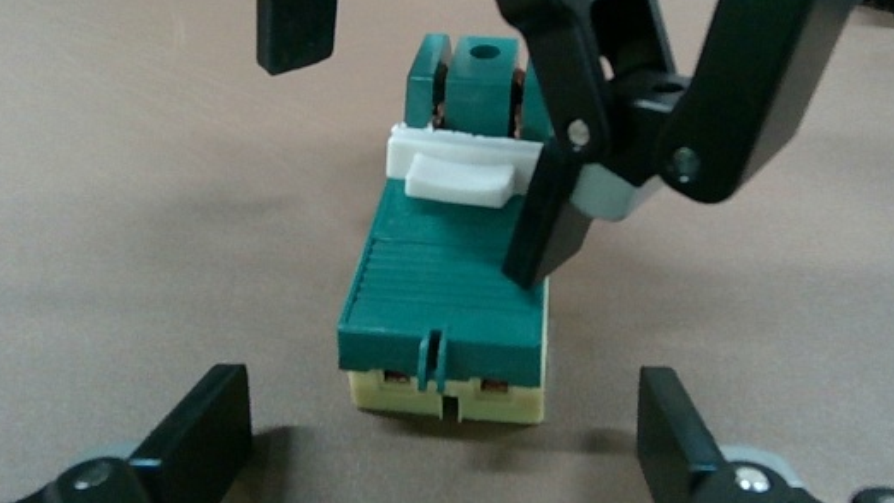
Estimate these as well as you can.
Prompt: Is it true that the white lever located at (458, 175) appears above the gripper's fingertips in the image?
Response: yes

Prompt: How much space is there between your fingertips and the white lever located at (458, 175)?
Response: approx 6.0cm

